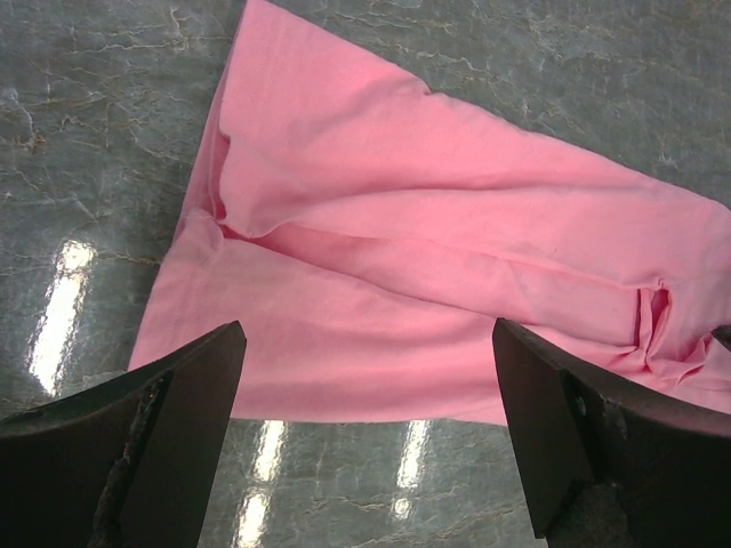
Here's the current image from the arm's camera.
Operator: The spot at (636, 448) or the spot at (158, 280), which one's closer? Format: JSON
Robot: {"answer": "spot at (636, 448)"}
Operator: What depth does the camera see the spot at (375, 49) at? I need it in m. A rough figure will do. Format: JSON
Robot: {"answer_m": 0.29}
Operator: Report the depth value at the spot at (377, 530). I need it in m. A rough figure will do. Format: JSON
Robot: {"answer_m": 0.30}
Operator: dist the spot at (636, 448) to the spot at (377, 530)? I need it in m. A rough figure will do. Format: JSON
Robot: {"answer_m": 0.27}
Operator: Given 0.1 m, is the spot at (249, 492) nearer the camera than that? Format: JSON
Robot: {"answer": false}
Operator: Which has the larger distance to the camera, the spot at (671, 523) or the spot at (578, 106)? Format: JSON
Robot: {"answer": "spot at (578, 106)"}
